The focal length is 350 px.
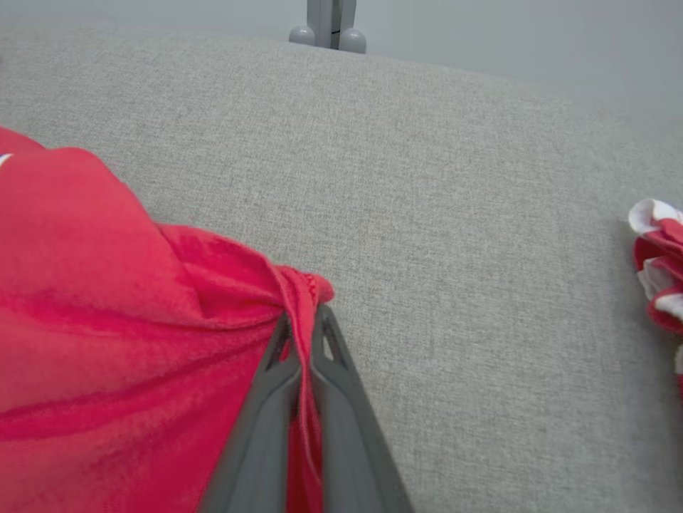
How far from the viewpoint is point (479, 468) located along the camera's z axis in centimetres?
12.4

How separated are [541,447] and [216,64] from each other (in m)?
0.270

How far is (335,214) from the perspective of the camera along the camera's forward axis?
0.552 ft

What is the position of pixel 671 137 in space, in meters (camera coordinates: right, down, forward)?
(0.228, -0.082, 0.259)

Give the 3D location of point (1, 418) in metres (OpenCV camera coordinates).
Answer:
(-0.094, 0.045, 0.085)

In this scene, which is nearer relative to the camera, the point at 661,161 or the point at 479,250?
the point at 479,250

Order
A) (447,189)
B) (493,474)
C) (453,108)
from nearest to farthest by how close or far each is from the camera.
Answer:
(493,474)
(447,189)
(453,108)

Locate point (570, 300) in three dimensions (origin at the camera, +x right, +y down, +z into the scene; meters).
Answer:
(0.100, 0.019, 0.165)

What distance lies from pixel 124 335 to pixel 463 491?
118mm

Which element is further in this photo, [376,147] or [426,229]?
[376,147]

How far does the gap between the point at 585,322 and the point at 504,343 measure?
41mm

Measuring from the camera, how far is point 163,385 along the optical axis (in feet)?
0.325

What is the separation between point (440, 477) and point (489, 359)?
0.048 m

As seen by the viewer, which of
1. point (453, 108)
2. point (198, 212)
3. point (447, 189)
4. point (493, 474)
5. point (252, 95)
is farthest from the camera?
point (453, 108)

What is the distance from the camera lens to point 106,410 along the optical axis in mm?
93

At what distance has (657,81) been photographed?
0.505 meters

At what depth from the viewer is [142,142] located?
0.176 metres

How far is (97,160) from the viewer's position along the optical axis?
4.21 inches

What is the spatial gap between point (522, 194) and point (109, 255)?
194mm

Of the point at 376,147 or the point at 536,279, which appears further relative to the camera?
the point at 376,147

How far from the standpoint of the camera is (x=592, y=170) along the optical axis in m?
0.219

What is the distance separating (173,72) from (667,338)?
0.299 m

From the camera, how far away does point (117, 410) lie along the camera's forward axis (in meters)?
0.093
